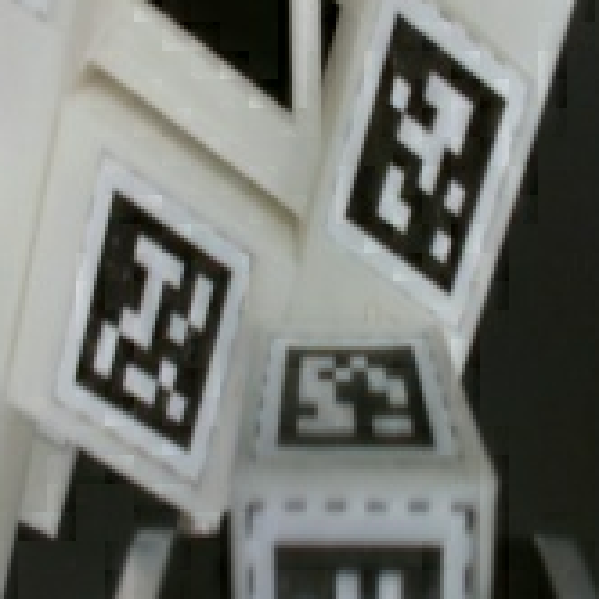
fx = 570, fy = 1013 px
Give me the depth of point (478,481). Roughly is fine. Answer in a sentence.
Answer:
The distance between the lens and point (478,481) is 6 cm.
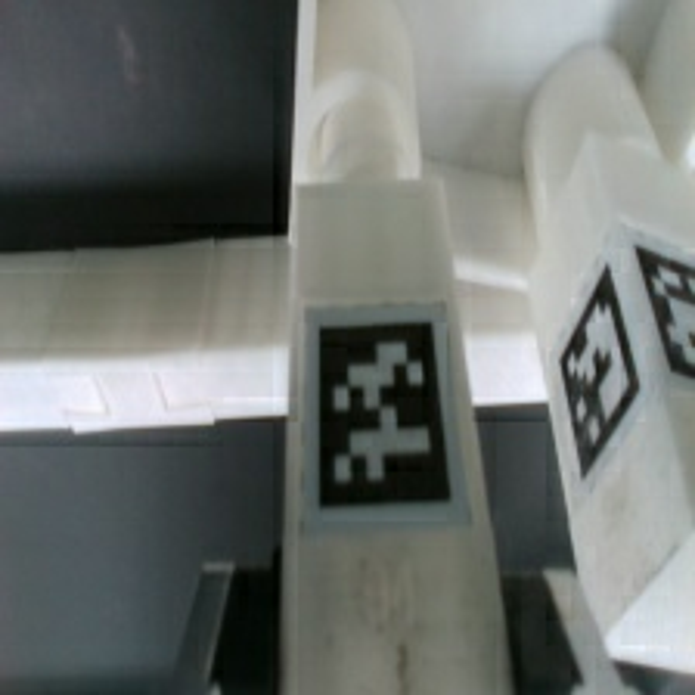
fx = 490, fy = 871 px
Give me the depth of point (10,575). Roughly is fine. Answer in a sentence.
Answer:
The distance between the lens and point (10,575) is 29 cm.
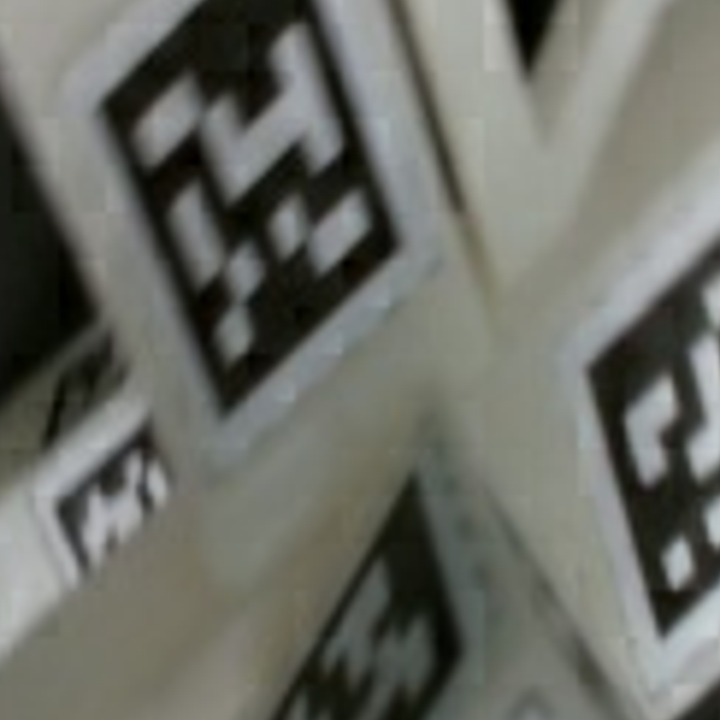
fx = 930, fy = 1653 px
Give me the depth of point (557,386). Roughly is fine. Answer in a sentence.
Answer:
The distance between the lens and point (557,386) is 10 cm.
